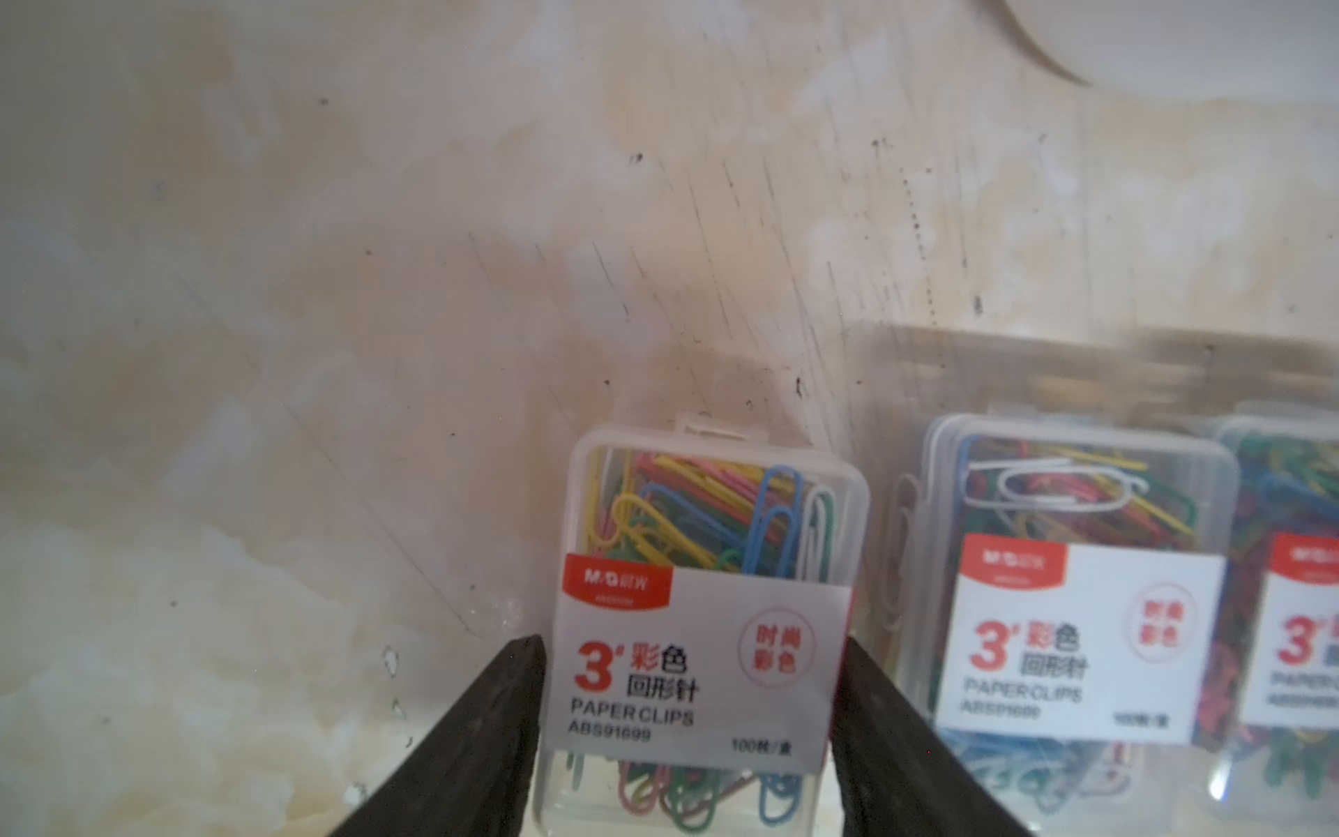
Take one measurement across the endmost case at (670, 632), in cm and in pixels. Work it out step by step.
Real size ~ 4.6 cm
Edges: (553, 620), (841, 651)
Apparent size = sqrt((841 - 553)**2 + (651 - 620)**2) = 290 px
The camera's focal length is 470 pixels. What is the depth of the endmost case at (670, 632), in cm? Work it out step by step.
Depth = focal length * real size / apparent size = 470 * 4.6 / 290 = 7.5 cm
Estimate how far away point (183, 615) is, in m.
0.099
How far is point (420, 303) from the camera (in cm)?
9.3
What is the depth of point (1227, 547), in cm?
7.8
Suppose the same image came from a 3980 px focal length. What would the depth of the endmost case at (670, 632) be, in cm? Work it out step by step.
Depth = focal length * real size / apparent size = 3980 * 4.6 / 290 = 63.1 cm
